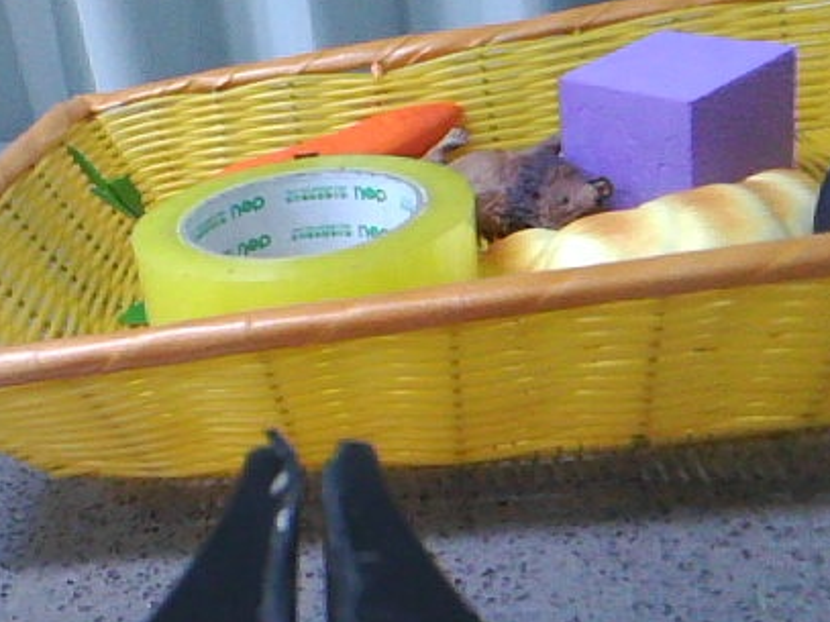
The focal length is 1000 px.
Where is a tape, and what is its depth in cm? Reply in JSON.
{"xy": [310, 229], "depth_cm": 36.3}
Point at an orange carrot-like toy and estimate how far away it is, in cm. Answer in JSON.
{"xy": [408, 131], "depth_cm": 43.0}
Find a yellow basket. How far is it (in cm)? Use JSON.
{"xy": [400, 388], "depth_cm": 23.4}
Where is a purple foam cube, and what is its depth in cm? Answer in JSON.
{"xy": [682, 111], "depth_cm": 34.1}
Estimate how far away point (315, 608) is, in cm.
9.3
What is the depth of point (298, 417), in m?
0.245
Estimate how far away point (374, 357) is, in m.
0.224
